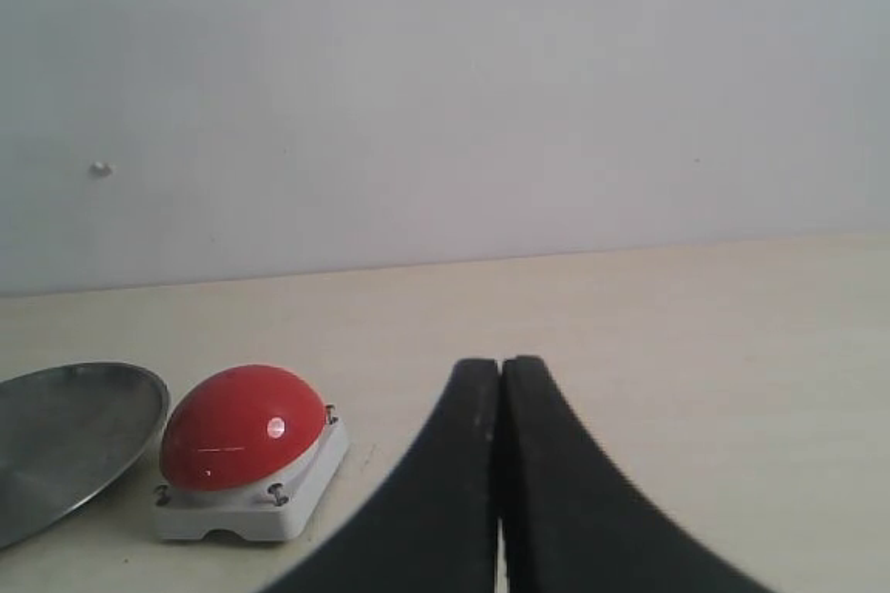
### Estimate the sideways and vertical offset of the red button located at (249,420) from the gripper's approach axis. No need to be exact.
5 inches left, then 7 inches down

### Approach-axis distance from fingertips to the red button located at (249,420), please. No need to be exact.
About 10 inches

